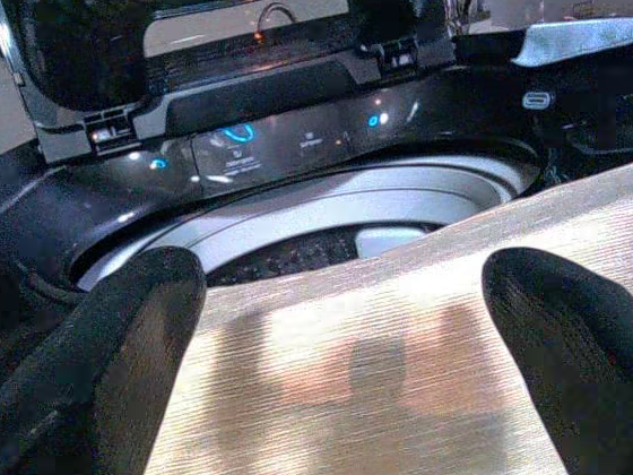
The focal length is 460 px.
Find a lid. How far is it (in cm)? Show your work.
Location: (113, 34)
Opposite edges: (6, 55), (452, 55)
Size in pixels = 452 − 6 = 446 px
Real size ≈ 50.0 cm
Distance = focal length × real size / size in pixels = 460 × 50.0 / 446 = 51.6 cm
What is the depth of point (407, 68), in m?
0.56
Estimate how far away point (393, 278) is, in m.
0.16
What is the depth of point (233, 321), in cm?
15.2
